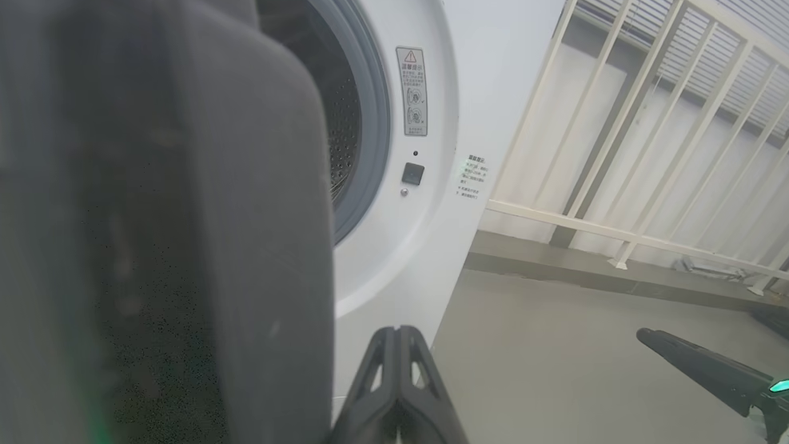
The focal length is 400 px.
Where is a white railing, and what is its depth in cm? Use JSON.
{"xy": [722, 201], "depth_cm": 140.1}
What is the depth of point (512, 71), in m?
0.380
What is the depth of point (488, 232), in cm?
154.5
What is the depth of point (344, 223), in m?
0.433
